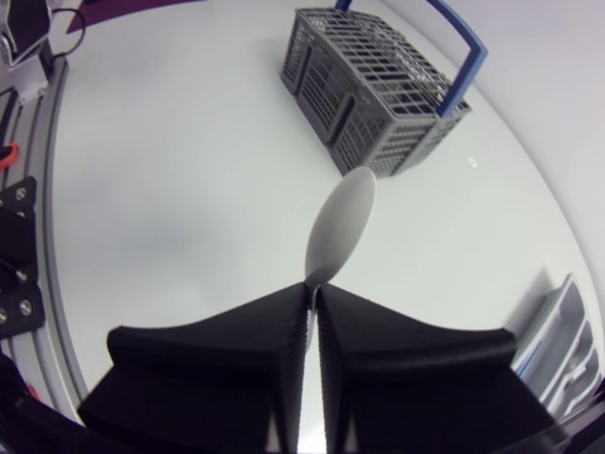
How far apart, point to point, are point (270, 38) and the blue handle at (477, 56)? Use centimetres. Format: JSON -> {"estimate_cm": 38.6}
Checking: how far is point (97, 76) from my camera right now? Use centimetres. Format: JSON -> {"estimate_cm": 32.3}
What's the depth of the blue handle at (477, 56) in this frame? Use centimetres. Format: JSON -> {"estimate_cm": 18.8}
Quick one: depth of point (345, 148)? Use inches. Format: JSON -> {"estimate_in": 12.5}
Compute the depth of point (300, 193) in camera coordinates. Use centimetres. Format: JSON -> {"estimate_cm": 31.8}
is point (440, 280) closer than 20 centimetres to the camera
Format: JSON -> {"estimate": false}
